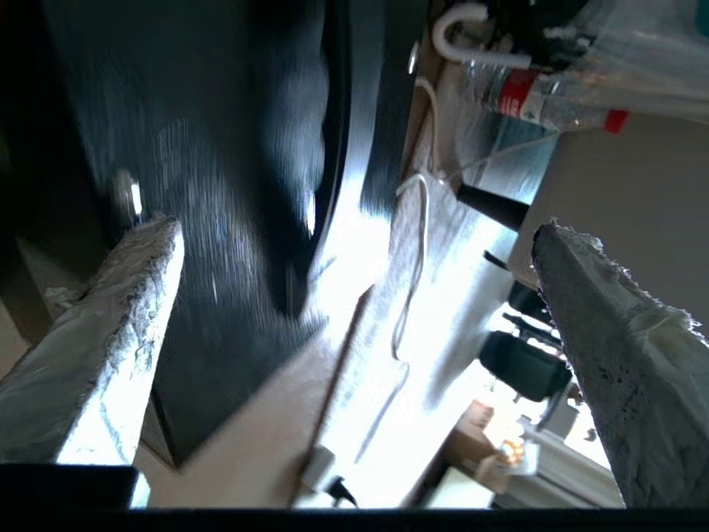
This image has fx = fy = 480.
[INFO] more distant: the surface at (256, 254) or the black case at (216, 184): surface at (256, 254)
